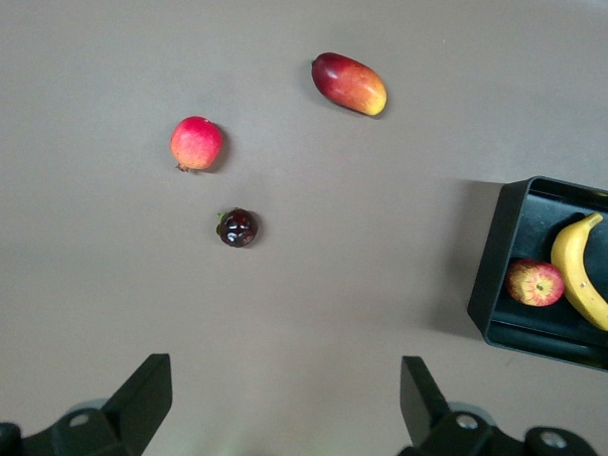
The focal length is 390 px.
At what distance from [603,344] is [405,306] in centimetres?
32.9

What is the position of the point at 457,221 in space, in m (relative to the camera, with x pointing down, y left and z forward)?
(-0.010, -0.246, 0.621)

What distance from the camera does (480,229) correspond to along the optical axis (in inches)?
24.42

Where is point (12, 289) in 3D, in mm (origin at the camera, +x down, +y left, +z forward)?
(108, 512, 688)

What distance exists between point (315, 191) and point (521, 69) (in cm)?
36.6

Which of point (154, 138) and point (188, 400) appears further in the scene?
point (188, 400)

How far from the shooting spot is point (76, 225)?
0.666m

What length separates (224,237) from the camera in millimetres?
600

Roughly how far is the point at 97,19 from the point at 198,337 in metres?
0.545

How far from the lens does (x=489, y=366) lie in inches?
25.43

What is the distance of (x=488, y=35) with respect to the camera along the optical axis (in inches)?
22.98

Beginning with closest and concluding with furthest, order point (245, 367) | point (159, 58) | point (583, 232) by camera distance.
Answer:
point (583, 232), point (159, 58), point (245, 367)

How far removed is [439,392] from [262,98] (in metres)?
0.571

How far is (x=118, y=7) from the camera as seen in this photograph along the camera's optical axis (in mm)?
618

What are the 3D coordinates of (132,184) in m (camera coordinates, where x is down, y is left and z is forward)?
(-0.072, 0.285, 0.651)

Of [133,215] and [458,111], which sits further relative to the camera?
[133,215]

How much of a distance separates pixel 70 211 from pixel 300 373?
0.479m

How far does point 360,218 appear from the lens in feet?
2.069

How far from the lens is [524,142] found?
0.599m

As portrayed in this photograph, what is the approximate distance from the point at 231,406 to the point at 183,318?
17.7 centimetres

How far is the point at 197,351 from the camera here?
0.678m

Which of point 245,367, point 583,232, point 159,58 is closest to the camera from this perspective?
point 583,232

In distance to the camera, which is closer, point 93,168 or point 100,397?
point 93,168
